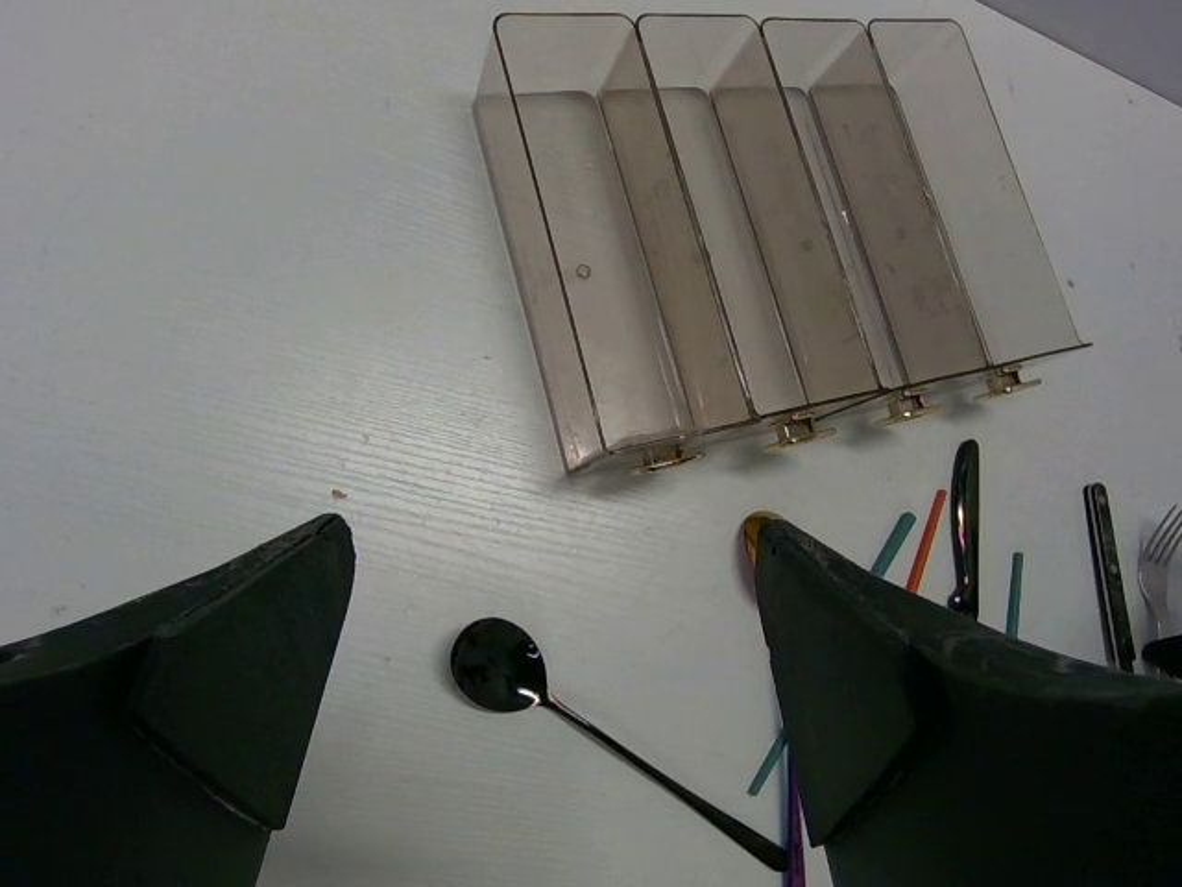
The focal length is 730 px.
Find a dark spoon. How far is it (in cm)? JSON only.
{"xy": [499, 669], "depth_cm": 32.6}
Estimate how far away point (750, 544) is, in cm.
39.2
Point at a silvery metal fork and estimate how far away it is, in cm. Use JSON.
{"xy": [1155, 555], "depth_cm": 48.8}
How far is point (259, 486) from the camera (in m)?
0.326
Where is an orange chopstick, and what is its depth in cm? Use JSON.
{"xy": [942, 494], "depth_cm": 44.2}
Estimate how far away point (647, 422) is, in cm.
39.2
